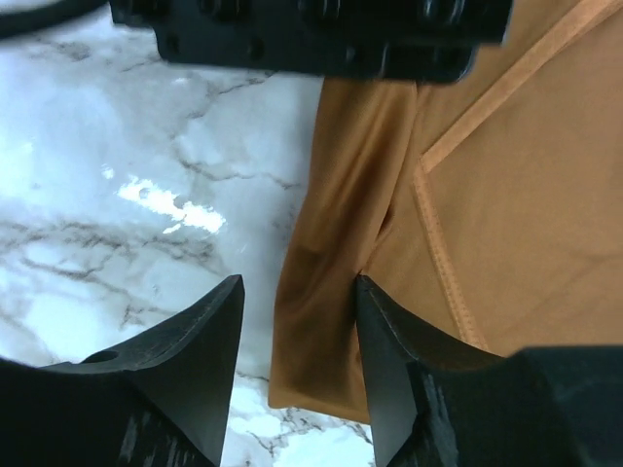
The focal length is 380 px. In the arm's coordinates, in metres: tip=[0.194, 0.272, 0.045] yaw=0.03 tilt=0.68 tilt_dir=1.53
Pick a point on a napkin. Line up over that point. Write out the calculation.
Napkin: at (506, 195)
Where the gripper would land: (297, 274)
Error right in the image ~ 0.098 m
Error up in the image ~ 0.031 m
Image right, in the arm's axes = (cos(yaw), sin(yaw)) = (cos(0.03), sin(0.03)) = (1.000, 0.030)
Image up, in the arm's axes = (-sin(yaw), cos(yaw)) = (-0.030, 1.000)
Move = error right * image right + error up * image up = 0.098 * (1.000, 0.030) + 0.031 * (-0.030, 1.000) = (0.097, 0.034) m
New position = tip + move = (0.194, 0.272) + (0.097, 0.034) = (0.291, 0.306) m
Length of the move = sqrt(0.097**2 + 0.034**2) = 0.103 m
Lined up before the move (within 0.02 m)? 0.103 >= 0.02, so no
